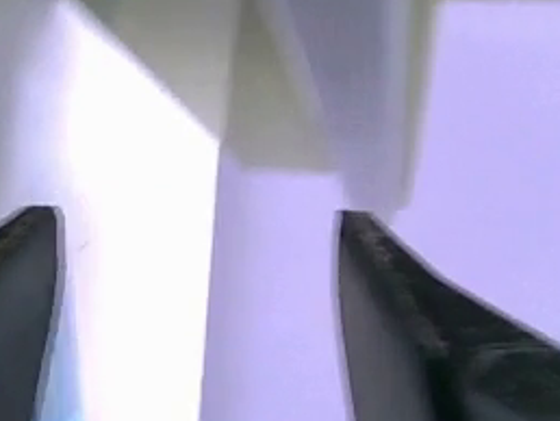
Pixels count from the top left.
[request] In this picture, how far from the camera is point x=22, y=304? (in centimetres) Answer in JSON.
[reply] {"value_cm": 12.3}
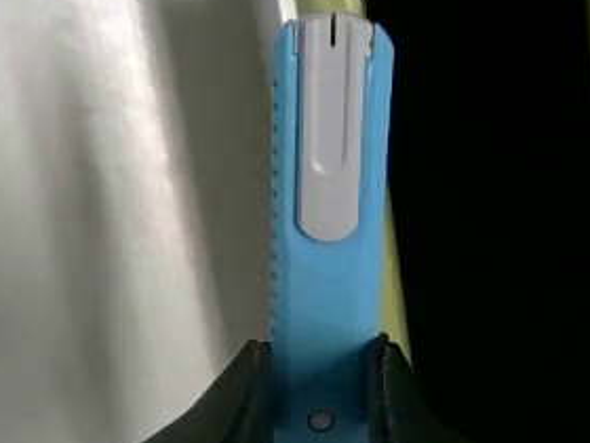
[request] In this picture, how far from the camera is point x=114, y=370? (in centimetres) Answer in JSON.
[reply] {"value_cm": 26.1}
